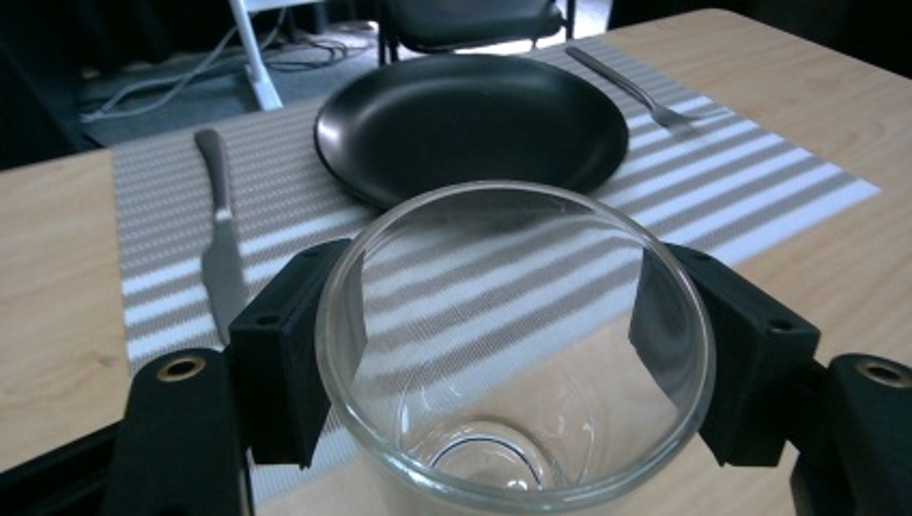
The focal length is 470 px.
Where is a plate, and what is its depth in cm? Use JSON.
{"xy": [450, 119], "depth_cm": 34.9}
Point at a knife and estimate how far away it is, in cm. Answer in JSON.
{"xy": [222, 263], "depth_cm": 25.9}
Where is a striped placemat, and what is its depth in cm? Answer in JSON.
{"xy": [719, 185], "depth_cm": 31.4}
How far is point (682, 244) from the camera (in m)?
0.277
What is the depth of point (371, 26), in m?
1.973
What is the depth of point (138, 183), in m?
0.313
